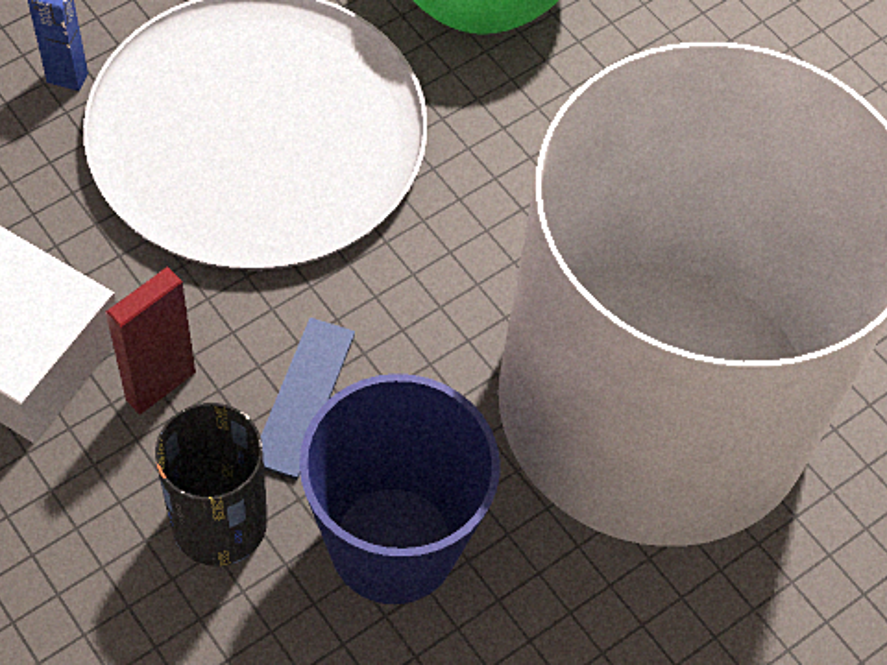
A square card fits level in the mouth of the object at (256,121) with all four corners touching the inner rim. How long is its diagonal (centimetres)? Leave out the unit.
15.3

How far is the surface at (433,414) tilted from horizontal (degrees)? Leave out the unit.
82

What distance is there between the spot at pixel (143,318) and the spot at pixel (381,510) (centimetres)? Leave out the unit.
12.6

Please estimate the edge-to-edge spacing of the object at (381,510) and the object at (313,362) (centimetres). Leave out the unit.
2.2

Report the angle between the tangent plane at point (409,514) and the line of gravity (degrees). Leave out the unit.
90

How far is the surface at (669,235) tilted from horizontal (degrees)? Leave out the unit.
90

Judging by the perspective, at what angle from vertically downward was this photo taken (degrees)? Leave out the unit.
30

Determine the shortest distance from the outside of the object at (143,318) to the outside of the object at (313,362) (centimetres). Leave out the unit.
3.7

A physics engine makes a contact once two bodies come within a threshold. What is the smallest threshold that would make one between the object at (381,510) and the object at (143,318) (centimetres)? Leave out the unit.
7.8

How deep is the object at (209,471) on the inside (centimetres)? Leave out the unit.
6.4

